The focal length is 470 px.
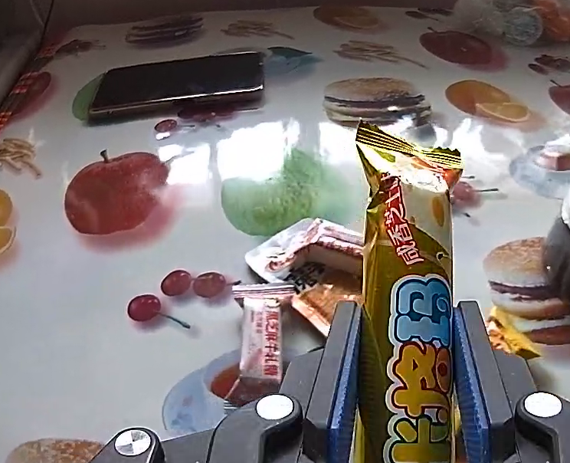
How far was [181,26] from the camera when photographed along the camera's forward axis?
0.506m

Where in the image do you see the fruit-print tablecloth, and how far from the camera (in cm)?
(71, 283), 27.9 cm

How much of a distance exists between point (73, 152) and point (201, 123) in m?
0.113

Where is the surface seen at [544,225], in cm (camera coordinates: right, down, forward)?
(17.9, -0.2, 29.2)

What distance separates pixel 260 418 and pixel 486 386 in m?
0.042

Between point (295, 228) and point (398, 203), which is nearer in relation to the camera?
point (398, 203)

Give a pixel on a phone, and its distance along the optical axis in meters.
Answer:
(176, 85), 0.403 meters

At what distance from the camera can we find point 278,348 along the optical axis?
229 mm

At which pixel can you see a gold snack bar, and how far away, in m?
(410, 296), 0.110 m

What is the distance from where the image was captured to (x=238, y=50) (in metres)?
0.462

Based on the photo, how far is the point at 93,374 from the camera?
0.787 ft

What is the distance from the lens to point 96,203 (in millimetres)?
324

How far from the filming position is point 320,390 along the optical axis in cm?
8.9

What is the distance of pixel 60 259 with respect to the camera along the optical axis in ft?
0.957

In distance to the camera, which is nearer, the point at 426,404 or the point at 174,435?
the point at 426,404

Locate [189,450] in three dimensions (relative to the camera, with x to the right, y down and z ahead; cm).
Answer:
(-2.0, 4.0, 8.1)

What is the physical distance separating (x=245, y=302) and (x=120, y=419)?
9.4cm

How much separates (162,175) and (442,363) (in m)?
0.278

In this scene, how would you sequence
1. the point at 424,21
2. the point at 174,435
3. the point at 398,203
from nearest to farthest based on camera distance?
the point at 398,203 < the point at 174,435 < the point at 424,21

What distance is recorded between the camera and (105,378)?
9.39 inches
